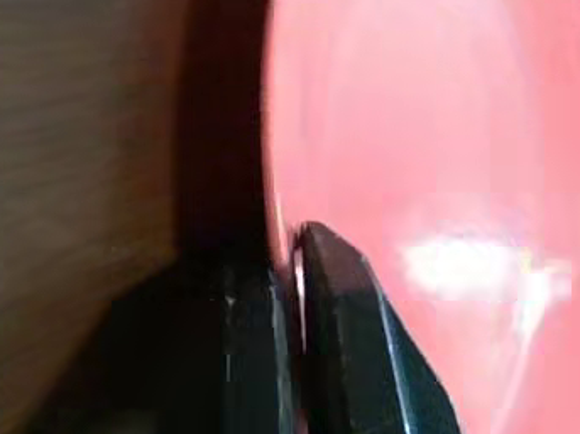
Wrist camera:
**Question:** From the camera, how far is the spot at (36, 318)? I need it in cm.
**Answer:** 9

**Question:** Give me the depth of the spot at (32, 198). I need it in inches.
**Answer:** 3

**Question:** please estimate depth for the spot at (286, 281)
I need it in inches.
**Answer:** 4

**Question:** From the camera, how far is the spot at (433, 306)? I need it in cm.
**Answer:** 17

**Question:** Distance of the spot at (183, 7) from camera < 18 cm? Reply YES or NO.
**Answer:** YES

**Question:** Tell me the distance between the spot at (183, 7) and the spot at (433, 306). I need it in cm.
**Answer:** 10

